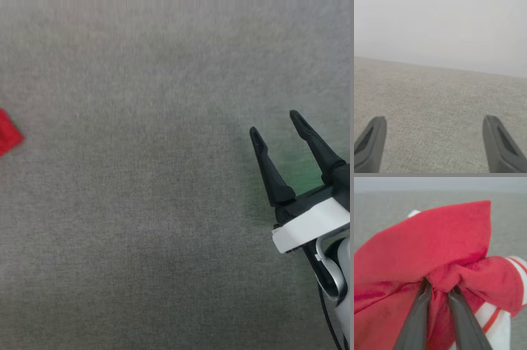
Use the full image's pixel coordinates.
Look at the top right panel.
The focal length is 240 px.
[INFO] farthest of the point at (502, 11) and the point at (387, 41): point at (387, 41)
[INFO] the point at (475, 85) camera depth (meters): 0.297
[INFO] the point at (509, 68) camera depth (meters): 0.488
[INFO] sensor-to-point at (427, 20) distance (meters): 0.482
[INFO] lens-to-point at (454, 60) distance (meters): 0.514
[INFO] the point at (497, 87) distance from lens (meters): 0.293
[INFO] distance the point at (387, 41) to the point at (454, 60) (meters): 0.161
